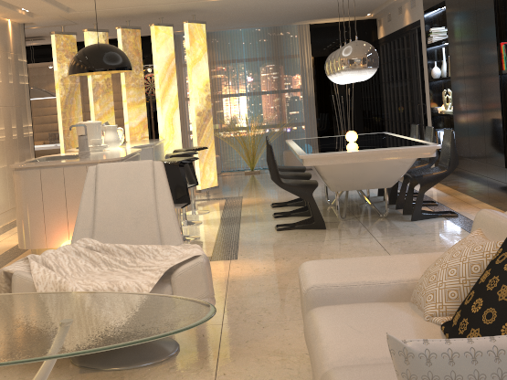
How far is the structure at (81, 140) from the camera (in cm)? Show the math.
Edges: (77, 123), (82, 155)
Physical span: about 30.5 cm
Apparent span = sqrt((82 - 77)^2 + (155 - 123)^2) = 32 px
Focal length: about 810 px
Distance from the camera = focal length * physical span / apparent span = 810 * 30.5 / 32 = 772.0 cm
